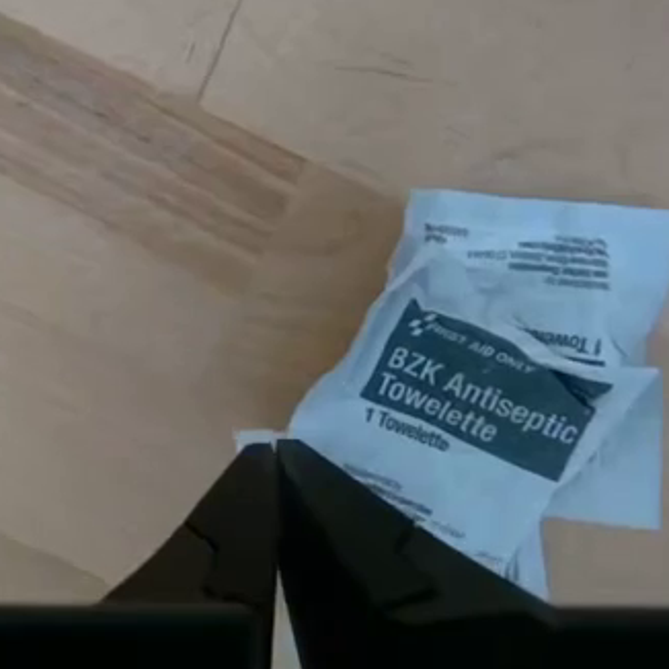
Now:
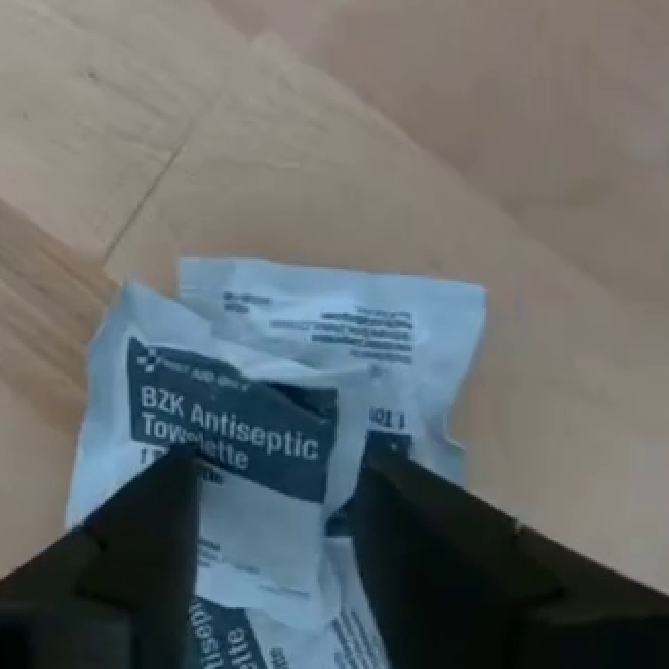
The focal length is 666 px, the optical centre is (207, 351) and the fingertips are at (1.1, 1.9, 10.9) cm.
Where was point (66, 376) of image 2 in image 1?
[185, 220]
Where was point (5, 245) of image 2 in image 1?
[105, 102]
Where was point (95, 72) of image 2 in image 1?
out of view
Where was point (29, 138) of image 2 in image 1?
out of view
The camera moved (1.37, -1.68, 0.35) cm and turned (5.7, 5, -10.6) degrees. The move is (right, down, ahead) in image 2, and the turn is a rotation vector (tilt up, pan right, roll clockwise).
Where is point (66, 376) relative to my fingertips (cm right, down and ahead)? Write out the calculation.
In image 1: (185, 220)
Lens distortion: small
Corrected for the turn = (185, 220) rotated by (-5.7, -5, 10.6) degrees = (146, 280)
Shift in y = 280 - 376 = -96 px
Pixels from centre = 280 - 351 = -71 px
Depth = (focal length * move down - pixels from centre * move ahead) / shift = (666 * (-1.68) - (-71) * 0.35) / (-96) = (-1118.88 - (-24.85)) / (-96) = -1094.03 / (-96) = 11.4 cm
Right of the camera = (x - centre x) * depth / focal length = (66 - 207) * 11.4 / 666 = -2.4 cm
Down from the camera = (y - centre y) * depth / focal length = (376 - 351) * 11.4 / 666 = 0.4 cm
From the fingertips = (right, down, depth) - fingertips = (-2.4, 0.4, 11.4) - (1.1, 1.9, 10.9) = (-3.5, -1.5, 0.5) cm
Between the fingers? maybe
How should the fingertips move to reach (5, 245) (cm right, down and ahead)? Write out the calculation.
In image 1: (105, 102)
Lens distortion: small
Corrected for the turn = (105, 102) rotated by (-5.7, -5, 10.6) degrees = (90, 152)
Shift in y = 152 - 245 = -93 px
Pixels from centre = 152 - 351 = -199 px
Depth = (focal length * move down - pixels from centre * move ahead) / shift = (666 * (-1.68) - (-199) * 0.35) / (-93) = (-1118.88 - (-69.65)) / (-93) = -1049.23 / (-93) = 11.3 cm
Right of the camera = (x - centre x) * depth / focal length = (5 - 207) * 11.3 / 666 = -3.4 cm
Down from the camera = (y - centre y) * depth / focal length = (245 - 351) * 11.3 / 666 = -1.8 cm
From the fingertips = (right, down, depth) - fingertips = (-3.4, -1.8, 11.3) - (1.1, 1.9, 10.9) = (-4.5, -3.7, 0.4) cm
Between the fingers? no
